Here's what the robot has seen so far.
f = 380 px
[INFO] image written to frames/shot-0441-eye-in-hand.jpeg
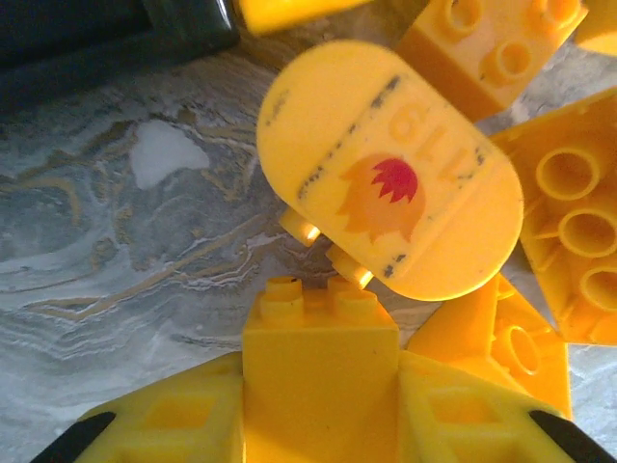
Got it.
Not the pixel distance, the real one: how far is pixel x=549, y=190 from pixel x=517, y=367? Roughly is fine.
2 inches
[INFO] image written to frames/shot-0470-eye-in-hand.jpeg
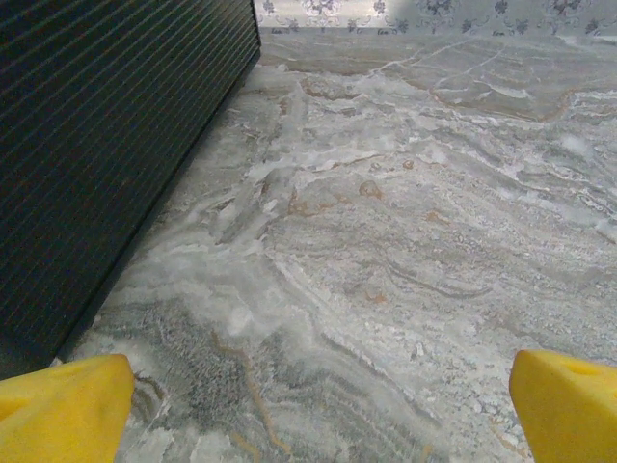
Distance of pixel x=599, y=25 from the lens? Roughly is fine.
14 inches
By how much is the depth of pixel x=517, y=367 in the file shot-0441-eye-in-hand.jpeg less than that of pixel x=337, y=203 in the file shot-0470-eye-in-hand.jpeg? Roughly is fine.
5 inches
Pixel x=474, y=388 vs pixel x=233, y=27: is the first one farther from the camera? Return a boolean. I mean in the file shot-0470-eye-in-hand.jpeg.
false
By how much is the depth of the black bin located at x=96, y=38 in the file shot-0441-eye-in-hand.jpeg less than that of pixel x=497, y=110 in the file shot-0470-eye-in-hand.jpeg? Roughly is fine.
8 inches
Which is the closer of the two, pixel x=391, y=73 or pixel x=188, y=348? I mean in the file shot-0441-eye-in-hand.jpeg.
pixel x=391, y=73
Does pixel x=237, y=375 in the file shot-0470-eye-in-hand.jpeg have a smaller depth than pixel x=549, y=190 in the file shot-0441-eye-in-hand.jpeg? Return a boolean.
false
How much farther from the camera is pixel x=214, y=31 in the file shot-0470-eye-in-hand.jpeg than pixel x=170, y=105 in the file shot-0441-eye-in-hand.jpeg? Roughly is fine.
5 inches
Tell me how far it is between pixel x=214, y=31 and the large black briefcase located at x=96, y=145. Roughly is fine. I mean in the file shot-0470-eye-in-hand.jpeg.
5 inches
